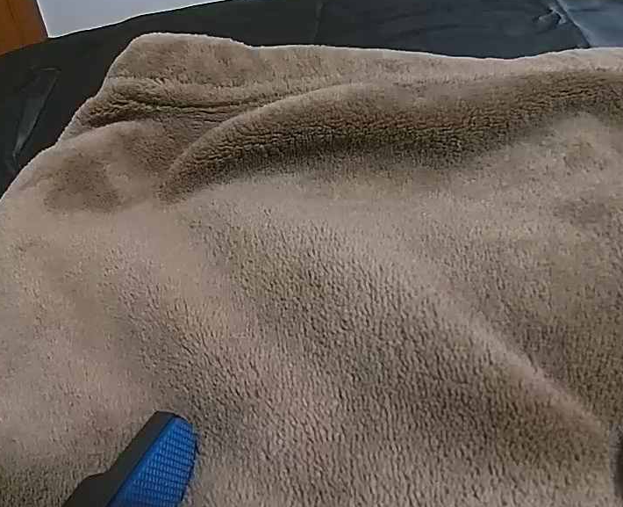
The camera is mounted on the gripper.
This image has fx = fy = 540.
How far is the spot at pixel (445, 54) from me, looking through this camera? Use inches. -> 10.5 in
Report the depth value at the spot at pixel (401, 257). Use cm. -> 12.3 cm
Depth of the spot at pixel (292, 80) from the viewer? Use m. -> 0.184 m
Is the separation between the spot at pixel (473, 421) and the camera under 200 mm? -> yes
